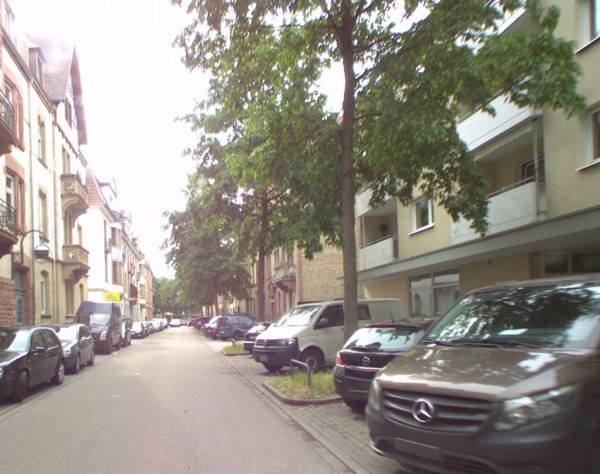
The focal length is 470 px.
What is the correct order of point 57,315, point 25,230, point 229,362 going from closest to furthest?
point 229,362
point 25,230
point 57,315

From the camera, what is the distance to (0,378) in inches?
277

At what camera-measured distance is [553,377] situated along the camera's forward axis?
397 centimetres

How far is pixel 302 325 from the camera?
12612 mm

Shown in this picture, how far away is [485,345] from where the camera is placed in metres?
4.81

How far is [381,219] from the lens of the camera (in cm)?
2666

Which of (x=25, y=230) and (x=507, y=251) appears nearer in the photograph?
(x=507, y=251)

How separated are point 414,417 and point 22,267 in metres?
18.0

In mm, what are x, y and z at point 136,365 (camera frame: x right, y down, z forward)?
(-5500, 4224, 14724)

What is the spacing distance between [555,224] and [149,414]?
32.2ft

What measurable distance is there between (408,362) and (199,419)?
11.2 feet

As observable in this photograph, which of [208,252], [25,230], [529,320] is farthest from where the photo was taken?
[208,252]

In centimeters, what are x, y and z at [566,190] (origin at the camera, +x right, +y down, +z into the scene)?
(626, -95, 1406)

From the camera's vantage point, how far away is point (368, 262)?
24.9 metres

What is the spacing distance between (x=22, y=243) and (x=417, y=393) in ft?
57.9

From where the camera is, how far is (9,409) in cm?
678

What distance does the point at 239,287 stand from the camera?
47941mm

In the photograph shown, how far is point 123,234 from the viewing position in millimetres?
48815

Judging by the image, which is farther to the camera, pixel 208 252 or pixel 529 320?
pixel 208 252

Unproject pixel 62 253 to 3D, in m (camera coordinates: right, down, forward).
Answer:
(-12.59, 0.61, 23.00)

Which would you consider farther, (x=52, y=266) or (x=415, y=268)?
(x=52, y=266)

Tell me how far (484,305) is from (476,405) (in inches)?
103

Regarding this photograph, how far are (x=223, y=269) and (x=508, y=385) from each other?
42.0 meters
